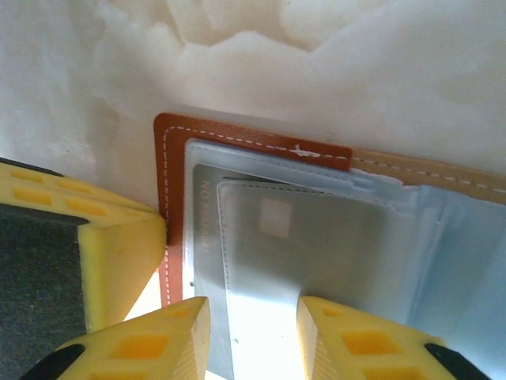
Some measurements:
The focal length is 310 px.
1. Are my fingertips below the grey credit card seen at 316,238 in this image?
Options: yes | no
yes
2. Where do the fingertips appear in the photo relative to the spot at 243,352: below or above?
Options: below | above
above
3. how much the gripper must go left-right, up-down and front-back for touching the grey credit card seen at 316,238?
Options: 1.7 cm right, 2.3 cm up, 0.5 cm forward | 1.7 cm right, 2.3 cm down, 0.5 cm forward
1.7 cm right, 2.3 cm up, 0.5 cm forward
